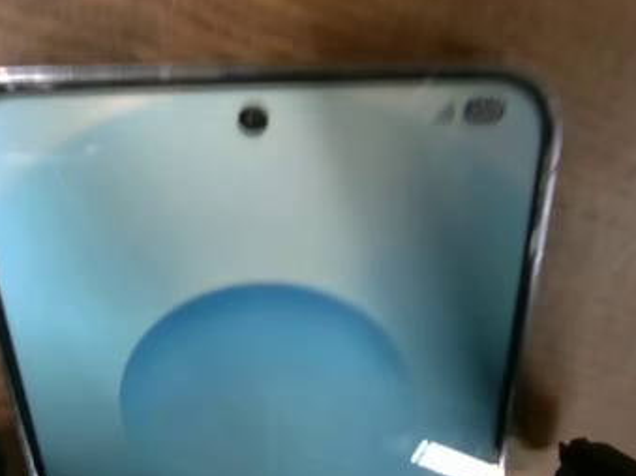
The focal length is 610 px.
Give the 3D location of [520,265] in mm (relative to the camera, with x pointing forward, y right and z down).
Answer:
(88, 29, 4)

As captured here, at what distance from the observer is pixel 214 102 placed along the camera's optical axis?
76mm

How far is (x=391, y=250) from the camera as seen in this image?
85 millimetres

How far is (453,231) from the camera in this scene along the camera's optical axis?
8.6 cm

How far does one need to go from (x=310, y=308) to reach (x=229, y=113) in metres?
0.03

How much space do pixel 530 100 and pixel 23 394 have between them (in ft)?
0.27

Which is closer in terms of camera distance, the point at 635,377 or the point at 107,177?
the point at 107,177

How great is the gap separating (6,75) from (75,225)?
0.02m

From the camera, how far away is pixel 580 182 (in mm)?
85

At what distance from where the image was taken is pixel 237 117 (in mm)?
77

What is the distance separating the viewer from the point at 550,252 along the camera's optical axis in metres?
0.09

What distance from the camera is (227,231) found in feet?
0.26

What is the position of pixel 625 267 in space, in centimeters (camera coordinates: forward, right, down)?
(9.1, 4.5, 0.4)

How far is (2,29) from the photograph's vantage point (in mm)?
70

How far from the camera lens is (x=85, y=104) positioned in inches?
2.92

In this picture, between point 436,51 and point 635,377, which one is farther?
point 635,377

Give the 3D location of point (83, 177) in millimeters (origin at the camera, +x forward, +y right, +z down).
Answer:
(77, -30, -8)

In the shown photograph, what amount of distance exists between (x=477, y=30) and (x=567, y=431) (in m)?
0.07

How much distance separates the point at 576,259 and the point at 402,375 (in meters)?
0.03
